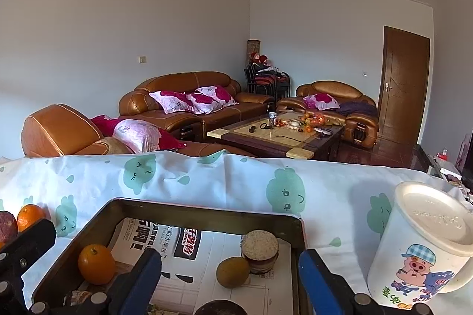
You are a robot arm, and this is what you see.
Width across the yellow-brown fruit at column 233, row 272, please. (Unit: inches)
About 1.2 inches
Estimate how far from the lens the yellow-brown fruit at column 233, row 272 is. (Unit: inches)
About 7.1 inches
